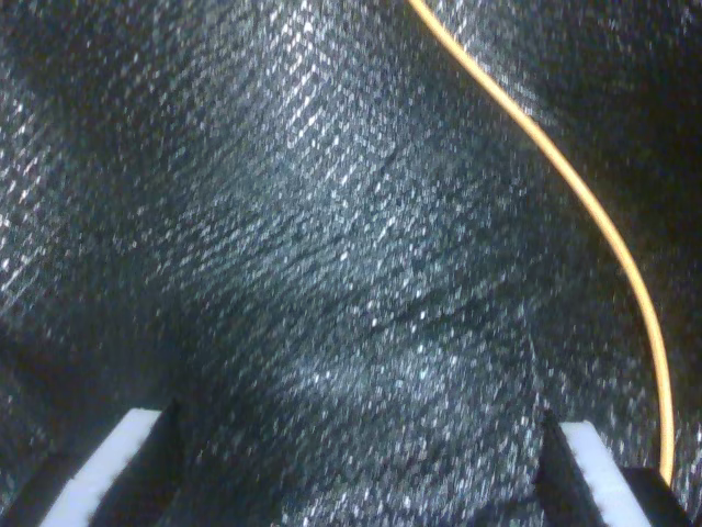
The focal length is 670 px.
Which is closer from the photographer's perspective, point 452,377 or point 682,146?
point 452,377

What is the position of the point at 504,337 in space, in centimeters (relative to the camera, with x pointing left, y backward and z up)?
(-8.0, -36.9, -4.2)

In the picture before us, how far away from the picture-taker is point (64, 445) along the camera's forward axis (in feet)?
1.148

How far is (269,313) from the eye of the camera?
364 millimetres

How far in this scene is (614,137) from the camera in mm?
394

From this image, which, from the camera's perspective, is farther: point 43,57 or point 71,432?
point 43,57

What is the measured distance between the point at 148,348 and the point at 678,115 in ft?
1.091

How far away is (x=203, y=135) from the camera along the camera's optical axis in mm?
377

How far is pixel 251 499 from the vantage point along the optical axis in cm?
34.9

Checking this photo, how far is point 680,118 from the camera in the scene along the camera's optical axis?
1.311 feet

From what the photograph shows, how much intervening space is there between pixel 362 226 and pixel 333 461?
128mm

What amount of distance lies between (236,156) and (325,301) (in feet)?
0.314

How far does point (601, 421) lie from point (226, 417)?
201mm

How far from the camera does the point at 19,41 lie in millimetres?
381

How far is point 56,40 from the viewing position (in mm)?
381

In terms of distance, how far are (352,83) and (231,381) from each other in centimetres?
18.1

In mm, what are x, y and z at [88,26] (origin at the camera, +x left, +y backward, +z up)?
(154, -382, 133)

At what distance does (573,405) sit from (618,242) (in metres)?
0.096

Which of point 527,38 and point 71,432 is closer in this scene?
point 71,432

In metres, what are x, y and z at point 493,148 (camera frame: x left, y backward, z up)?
(-0.078, -0.389, 0.065)

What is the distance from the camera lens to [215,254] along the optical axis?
1.206 ft
